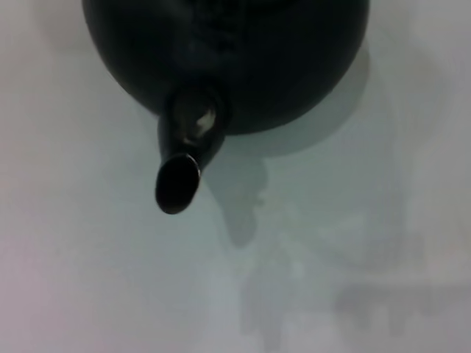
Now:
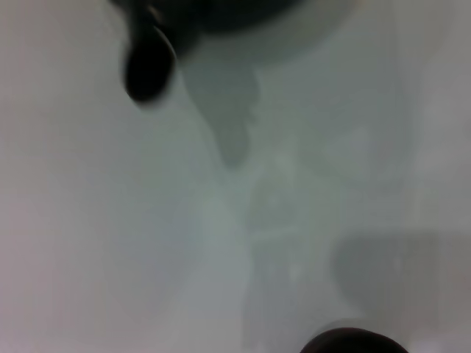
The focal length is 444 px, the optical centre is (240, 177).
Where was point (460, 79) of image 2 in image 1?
[449, 160]
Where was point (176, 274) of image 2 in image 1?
[179, 340]
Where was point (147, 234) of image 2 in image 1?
[154, 300]
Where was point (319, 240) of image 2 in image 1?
[317, 310]
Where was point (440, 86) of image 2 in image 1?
[430, 167]
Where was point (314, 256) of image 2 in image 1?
[311, 326]
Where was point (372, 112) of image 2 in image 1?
[367, 189]
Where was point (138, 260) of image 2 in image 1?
[144, 325]
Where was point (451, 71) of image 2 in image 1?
[441, 154]
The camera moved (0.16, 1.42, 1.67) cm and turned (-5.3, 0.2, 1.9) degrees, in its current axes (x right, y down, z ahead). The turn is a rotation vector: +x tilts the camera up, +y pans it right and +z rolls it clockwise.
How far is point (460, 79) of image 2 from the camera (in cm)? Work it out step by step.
Match in image 1: (449, 160)
Lens distortion: small
Corrected for the turn = (449, 160) rotated by (5.3, -0.2, -1.9) degrees = (448, 112)
Parallax in y = 112 - 79 = 33 px
Pixels from centre = 112 - 177 = -65 px
Depth = (focal length × move down - pixels from centre × move ahead) / parallax = (444 × 1.42 - (-65) × 1.67) / 33 = (630.48 - (-108.55)) / 33 = 739.03 / 33 = 22.4 cm
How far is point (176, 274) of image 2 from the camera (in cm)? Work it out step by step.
Match in image 1: (179, 340)
Lens distortion: small
Corrected for the turn = (179, 340) rotated by (5.3, -0.2, -1.9) degrees = (184, 297)
Parallax in y = 297 - 274 = 23 px
Pixels from centre = 297 - 177 = 120 px
Depth = (focal length × move down - pixels from centre × move ahead) / parallax = (444 × 1.42 - 120 × 1.67) / 23 = (630.48 - 200.4) / 23 = 430.08 / 23 = 18.7 cm
